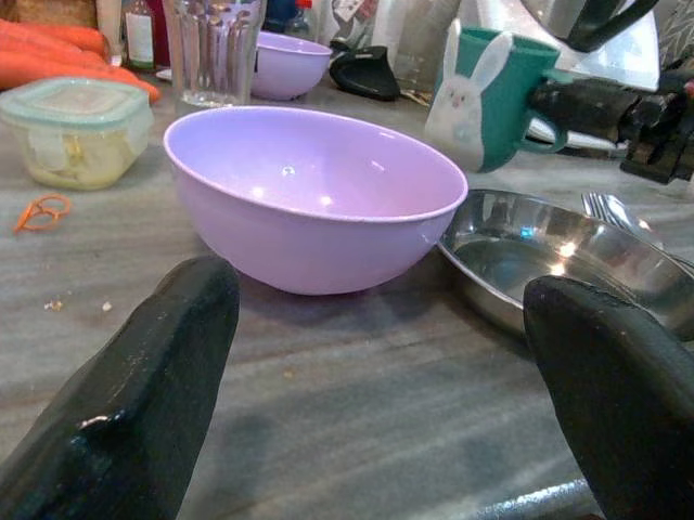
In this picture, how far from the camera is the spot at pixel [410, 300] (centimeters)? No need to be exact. Roughly 23 centimetres.
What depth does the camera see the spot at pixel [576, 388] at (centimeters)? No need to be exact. Maybe 8 centimetres.
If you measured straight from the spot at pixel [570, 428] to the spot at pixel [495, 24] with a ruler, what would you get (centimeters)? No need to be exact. Straight line: 59 centimetres.
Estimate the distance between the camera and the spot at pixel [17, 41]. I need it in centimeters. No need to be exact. About 40 centimetres from the camera.
